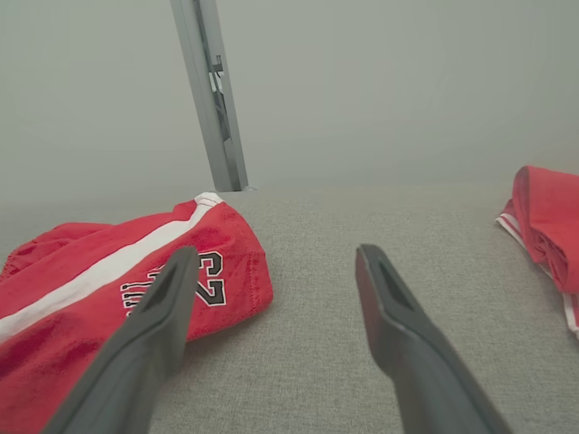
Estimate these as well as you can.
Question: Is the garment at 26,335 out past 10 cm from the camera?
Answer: yes

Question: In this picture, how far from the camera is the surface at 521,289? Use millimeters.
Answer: That's 269 mm.

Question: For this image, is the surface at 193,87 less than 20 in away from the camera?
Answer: no

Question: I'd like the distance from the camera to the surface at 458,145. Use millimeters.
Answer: Maybe 703 mm.

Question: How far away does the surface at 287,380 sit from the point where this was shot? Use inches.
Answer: The depth is 8.7 in.

